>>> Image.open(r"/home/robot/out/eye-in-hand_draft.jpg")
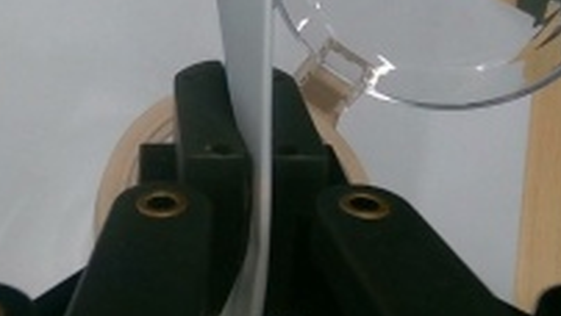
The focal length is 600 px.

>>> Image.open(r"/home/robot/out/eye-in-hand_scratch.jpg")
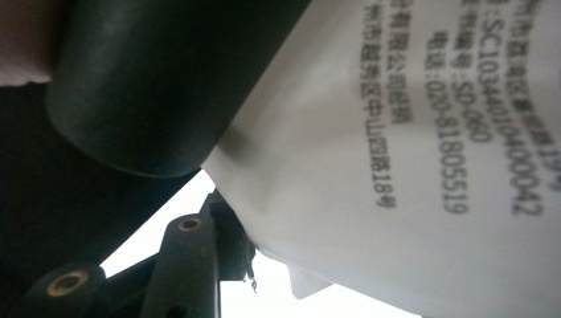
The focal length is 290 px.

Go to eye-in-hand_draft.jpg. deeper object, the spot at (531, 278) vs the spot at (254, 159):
The spot at (531, 278)
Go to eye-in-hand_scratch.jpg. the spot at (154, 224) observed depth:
38.4cm
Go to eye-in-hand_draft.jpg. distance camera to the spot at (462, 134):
33.4cm
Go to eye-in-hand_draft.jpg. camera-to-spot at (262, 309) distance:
9.0cm
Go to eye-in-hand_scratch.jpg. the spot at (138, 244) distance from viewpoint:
35.7cm
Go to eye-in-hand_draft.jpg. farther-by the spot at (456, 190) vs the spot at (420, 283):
25.2cm
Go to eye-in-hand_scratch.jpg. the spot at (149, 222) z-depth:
38.9cm
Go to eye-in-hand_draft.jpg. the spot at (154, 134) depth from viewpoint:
16.9cm
